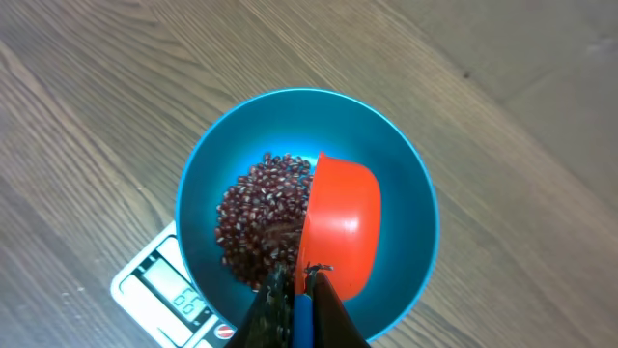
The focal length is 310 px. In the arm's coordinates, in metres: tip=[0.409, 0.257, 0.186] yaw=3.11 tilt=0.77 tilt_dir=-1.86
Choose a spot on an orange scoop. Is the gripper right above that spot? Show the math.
Orange scoop: at (342, 220)
Spot straight below the gripper: (260, 279)
Offset right in the picture ≈ 0.017 m
Offset up in the picture ≈ 0.024 m
Picture right, in the arm's axes = (cos(yaw), sin(yaw)) = (cos(3.11), sin(3.11)) = (-1.000, 0.032)
Picture up, in the arm's axes = (-sin(yaw), cos(yaw)) = (-0.032, -1.000)
Move = offset right × picture right + offset up × picture up = 0.017 × (-1.000, 0.032) + 0.024 × (-0.032, -1.000) = (-0.018, -0.023) m
Goal = tip + move = (0.409, 0.257) + (-0.018, -0.023) = (0.391, 0.234) m
Length of the move = √((-0.018)² + (-0.023)²) = 0.029 m
Lined up (within 0.02 m)? 0.029 ≥ 0.02, so no
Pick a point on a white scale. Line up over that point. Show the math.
White scale: at (155, 294)
Spot straight below the gripper: (260, 279)
Offset right in the picture ≈ -0.075 m
Offset up in the picture ≈ -0.012 m
Picture right, in the arm's axes = (cos(yaw), sin(yaw)) = (cos(3.11), sin(3.11)) = (-1.000, 0.032)
Picture up, in the arm's axes = (-sin(yaw), cos(yaw)) = (-0.032, -1.000)
Move = offset right × picture right + offset up × picture up = -0.075 × (-1.000, 0.032) + (-0.012) × (-0.032, -1.000) = (0.075, 0.010) m
Goal = tip + move = (0.409, 0.257) + (0.075, 0.010) = (0.484, 0.267) m
Length of the move = √(0.075² + 0.010²) = 0.076 m
Lined up to begin with (within 0.02 m)? 0.076 ≥ 0.02, so no
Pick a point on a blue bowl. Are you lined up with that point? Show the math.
Blue bowl: at (299, 121)
Spot straight below the gripper: (260, 279)
Offset right in the picture ≈ 0.023 m
Offset up in the picture ≈ 0.117 m
Picture right, in the arm's axes = (cos(yaw), sin(yaw)) = (cos(3.11), sin(3.11)) = (-1.000, 0.032)
Picture up, in the arm's axes = (-sin(yaw), cos(yaw)) = (-0.032, -1.000)
Move = offset right × picture right + offset up × picture up = 0.023 × (-1.000, 0.032) + 0.117 × (-0.032, -1.000) = (-0.027, -0.116) m
Goal = tip + move = (0.409, 0.257) + (-0.027, -0.116) = (0.382, 0.141) m
Length of the move = √((-0.027)² + (-0.116)²) = 0.119 m
Lined up (within 0.02 m)? 0.119 ≥ 0.02, so no
